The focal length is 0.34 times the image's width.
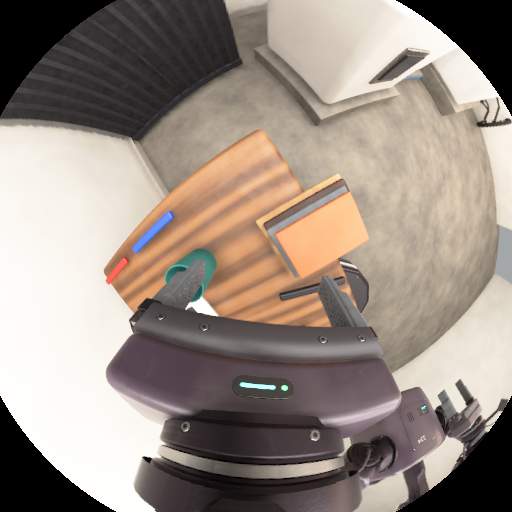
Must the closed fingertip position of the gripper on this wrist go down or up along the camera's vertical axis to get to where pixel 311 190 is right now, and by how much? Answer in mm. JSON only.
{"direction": "up", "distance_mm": 129}

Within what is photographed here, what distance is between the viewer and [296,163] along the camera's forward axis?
0.98 metres

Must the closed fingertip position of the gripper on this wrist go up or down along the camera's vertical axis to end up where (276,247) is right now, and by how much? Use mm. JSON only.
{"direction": "up", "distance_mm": 35}

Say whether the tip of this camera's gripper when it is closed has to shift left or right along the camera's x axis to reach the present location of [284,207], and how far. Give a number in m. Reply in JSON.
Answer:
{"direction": "right", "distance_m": 0.041}

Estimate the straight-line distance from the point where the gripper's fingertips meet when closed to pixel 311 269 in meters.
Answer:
0.15

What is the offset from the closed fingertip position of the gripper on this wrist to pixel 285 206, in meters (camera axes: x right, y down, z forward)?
(0.042, -0.102, 0.118)

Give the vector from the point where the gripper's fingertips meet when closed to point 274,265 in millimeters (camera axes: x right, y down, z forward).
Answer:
(28, -2, 168)

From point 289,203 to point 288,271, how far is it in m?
0.12

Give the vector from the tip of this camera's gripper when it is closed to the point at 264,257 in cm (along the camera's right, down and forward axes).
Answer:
(0.9, -1.7, 16.3)

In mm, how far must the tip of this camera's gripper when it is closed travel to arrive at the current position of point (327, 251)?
155

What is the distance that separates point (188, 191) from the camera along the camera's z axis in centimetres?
29.1

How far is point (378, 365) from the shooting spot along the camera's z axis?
1.92 inches

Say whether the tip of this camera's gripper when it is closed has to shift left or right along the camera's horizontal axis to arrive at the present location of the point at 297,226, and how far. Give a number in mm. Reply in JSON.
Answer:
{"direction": "right", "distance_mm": 56}

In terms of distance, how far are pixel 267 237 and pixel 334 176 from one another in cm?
15.9

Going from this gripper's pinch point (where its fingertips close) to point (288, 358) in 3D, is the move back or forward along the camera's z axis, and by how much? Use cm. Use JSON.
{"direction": "back", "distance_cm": 10.6}

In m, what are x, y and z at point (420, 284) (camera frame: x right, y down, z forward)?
(1.664, 0.288, 1.209)

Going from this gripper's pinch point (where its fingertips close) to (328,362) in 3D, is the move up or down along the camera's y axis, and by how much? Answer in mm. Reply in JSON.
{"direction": "down", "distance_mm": 21}

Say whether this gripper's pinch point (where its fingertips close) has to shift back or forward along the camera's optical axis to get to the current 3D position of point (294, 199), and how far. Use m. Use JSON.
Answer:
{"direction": "forward", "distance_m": 0.113}

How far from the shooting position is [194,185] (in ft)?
0.94
